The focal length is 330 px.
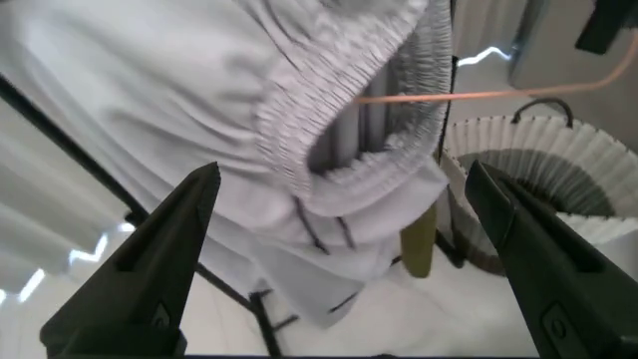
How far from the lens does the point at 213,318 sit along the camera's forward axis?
1.248 m

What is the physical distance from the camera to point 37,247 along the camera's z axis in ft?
4.583

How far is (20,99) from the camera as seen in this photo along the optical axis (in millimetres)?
415

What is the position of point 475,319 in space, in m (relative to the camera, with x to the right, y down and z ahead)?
(0.524, 0.460, 1.075)

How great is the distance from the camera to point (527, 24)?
1.575 m

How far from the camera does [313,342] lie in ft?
3.707

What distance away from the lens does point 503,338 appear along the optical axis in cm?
102.6

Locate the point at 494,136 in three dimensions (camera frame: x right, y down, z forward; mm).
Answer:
(559, -146, 1018)

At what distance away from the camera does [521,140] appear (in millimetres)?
1010

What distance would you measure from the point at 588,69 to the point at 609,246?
2.493ft

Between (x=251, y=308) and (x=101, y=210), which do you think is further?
(x=101, y=210)

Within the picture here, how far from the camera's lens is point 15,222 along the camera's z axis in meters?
1.270

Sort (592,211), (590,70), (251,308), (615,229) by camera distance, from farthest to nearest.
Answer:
(590,70)
(251,308)
(592,211)
(615,229)

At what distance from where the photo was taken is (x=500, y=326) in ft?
3.442

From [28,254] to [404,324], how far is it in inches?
62.42

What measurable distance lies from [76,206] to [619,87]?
2.344m

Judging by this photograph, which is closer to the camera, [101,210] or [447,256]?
[447,256]

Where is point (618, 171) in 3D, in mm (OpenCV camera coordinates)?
(779, -29, 831)

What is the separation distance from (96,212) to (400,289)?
139.1cm

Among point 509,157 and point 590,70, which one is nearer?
point 509,157

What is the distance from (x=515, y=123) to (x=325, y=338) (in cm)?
93.3

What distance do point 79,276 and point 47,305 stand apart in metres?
0.161

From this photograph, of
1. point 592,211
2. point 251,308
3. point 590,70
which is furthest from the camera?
point 590,70
